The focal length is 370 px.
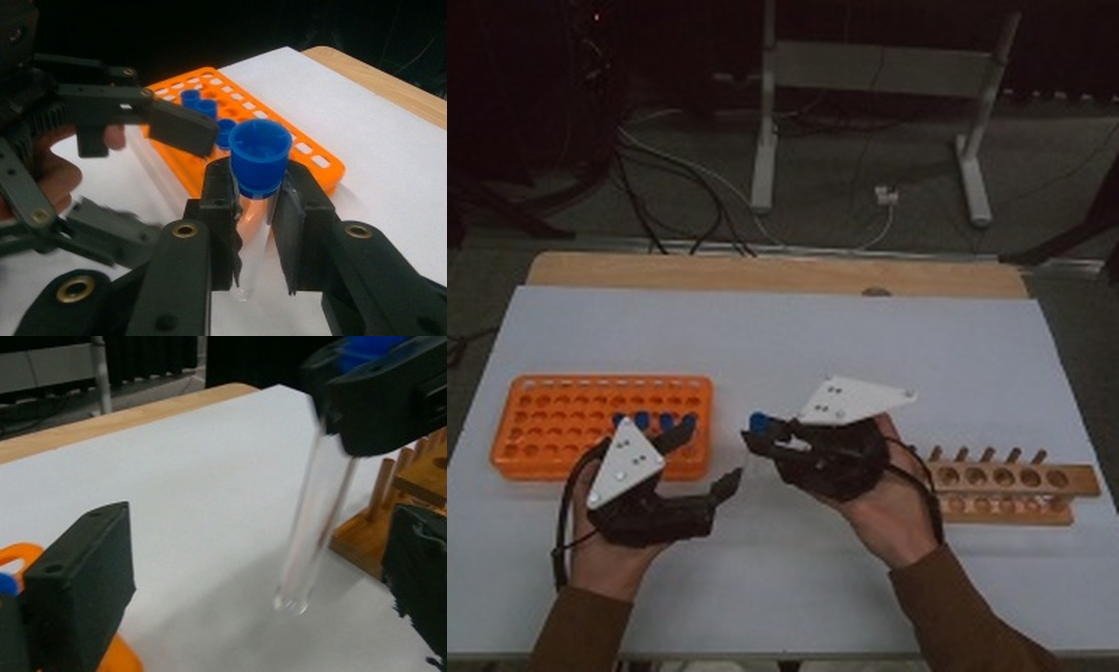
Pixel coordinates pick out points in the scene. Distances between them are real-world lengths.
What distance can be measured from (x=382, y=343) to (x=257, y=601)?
195 millimetres

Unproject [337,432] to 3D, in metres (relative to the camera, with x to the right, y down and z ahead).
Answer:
(0.031, -0.019, 0.101)

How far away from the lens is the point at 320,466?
0.117 m

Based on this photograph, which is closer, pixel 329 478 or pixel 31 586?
pixel 31 586

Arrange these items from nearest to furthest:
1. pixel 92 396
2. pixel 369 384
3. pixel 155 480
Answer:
pixel 369 384 < pixel 155 480 < pixel 92 396

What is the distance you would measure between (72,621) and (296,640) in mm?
193

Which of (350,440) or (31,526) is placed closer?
(350,440)

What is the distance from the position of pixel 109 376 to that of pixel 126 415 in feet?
6.367

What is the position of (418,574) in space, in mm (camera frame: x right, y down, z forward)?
(45, 16, 84)

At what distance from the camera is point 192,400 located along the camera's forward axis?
0.620 meters

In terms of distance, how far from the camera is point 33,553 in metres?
0.214

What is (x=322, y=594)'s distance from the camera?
26.7cm

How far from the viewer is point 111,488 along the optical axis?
1.179 feet

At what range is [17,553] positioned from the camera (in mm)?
213

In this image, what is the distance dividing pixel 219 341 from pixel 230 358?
8.2 centimetres

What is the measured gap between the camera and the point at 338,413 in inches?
3.82

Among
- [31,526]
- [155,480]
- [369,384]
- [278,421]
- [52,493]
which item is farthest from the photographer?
[278,421]

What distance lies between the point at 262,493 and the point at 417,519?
28.4 centimetres

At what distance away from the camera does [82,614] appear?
7.1 cm

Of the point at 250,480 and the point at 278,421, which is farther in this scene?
the point at 278,421

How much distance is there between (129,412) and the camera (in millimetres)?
564

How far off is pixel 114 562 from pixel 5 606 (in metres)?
0.027

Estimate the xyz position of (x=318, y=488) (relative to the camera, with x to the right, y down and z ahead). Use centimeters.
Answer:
(3.1, -0.5, 12.1)
